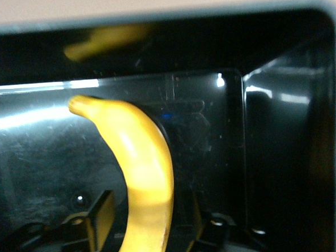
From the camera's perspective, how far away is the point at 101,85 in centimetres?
18.7

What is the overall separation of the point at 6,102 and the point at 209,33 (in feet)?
0.61

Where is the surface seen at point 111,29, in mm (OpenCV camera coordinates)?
(-25, -43, 98)

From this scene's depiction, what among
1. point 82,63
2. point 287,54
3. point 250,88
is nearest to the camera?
point 287,54

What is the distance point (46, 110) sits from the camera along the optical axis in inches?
7.53

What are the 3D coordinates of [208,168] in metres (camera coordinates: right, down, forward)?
(0.035, 0.037, 0.190)

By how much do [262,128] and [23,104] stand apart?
0.20 metres

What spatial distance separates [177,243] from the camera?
7.79 inches

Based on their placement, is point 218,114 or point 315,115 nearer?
point 315,115

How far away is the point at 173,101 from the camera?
0.19 meters

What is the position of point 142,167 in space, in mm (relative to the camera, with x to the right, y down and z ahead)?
(-18, 29, 149)

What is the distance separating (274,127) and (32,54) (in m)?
0.15

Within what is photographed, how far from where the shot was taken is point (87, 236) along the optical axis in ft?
0.32

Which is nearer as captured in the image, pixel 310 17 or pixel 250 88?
pixel 310 17

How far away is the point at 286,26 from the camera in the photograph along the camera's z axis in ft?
0.34

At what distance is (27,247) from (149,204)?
7.4 centimetres

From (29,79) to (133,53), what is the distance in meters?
0.11

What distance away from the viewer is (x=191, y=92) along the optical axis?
0.18m

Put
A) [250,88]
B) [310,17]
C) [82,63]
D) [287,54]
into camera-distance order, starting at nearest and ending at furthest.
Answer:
[310,17], [287,54], [82,63], [250,88]

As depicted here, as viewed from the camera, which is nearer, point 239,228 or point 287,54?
point 287,54

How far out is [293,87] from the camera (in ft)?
0.39

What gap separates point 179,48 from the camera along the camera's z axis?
128 mm

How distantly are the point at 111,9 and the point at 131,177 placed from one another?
0.459 feet
